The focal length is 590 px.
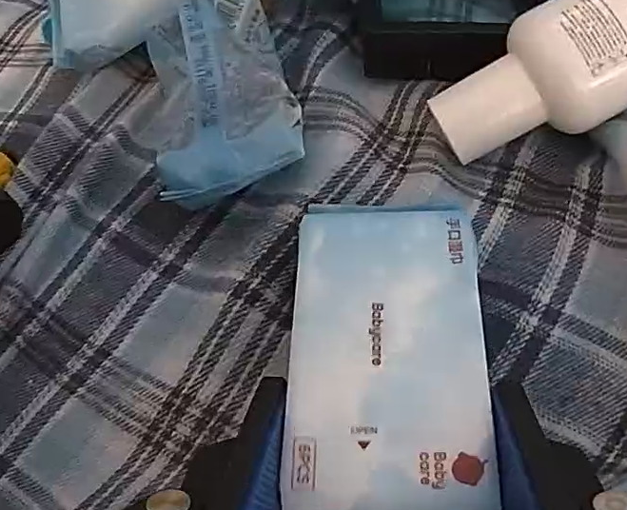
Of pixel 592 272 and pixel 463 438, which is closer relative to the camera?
pixel 463 438

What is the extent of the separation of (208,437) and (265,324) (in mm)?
32

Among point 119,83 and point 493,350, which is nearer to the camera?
point 493,350

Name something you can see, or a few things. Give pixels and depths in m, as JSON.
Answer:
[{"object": "pale blue wipes pack", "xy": [391, 369], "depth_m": 0.110}]

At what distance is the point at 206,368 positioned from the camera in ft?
0.465

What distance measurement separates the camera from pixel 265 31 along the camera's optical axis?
184 mm

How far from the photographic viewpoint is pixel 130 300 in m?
0.159

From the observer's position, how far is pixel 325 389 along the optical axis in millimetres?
109

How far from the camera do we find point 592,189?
6.21 inches

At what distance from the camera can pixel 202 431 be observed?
0.133 m

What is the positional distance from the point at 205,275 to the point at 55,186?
0.065 metres

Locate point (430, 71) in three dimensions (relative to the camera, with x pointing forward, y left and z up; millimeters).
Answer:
(184, -38, 61)

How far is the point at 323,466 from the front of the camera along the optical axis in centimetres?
10.0

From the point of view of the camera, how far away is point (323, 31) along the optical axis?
19.9cm

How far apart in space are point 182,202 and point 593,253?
0.116 m

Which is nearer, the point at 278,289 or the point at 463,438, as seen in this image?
the point at 463,438

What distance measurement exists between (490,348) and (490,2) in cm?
14.4

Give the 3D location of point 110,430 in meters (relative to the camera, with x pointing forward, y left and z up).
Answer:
(0.137, 0.052, -0.044)
